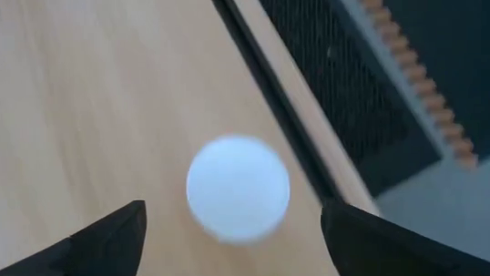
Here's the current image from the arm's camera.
the white-capped medicine bottle at pixel x=238, y=187 width estimate: 4 cm
the white-capped medicine bottle at pixel x=238, y=187 depth estimate: 12 cm
